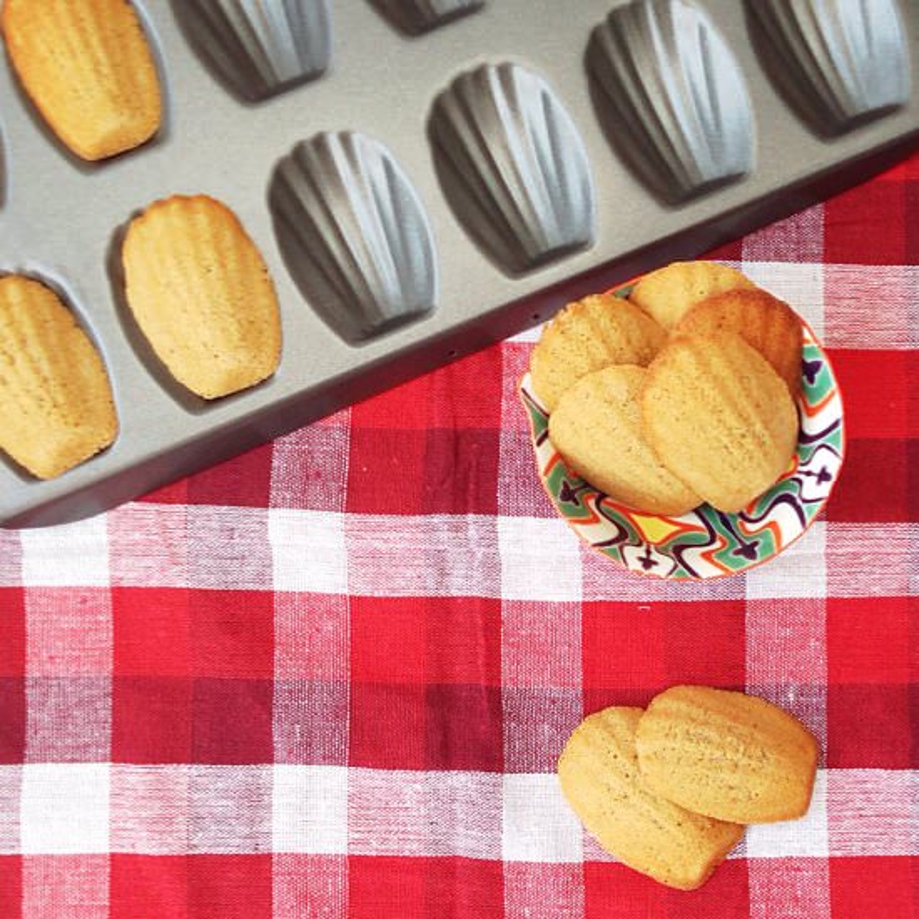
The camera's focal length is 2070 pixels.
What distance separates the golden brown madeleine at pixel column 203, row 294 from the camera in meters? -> 0.747m
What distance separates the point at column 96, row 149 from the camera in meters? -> 0.743m
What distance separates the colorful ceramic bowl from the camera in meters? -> 0.756m
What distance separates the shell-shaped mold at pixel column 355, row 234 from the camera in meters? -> 0.779m
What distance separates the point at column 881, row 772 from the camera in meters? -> 0.807m
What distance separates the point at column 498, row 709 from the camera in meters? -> 0.812m
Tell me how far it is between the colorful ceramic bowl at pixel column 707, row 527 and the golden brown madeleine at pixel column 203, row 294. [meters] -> 0.202m
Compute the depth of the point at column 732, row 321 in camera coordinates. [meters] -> 0.728m
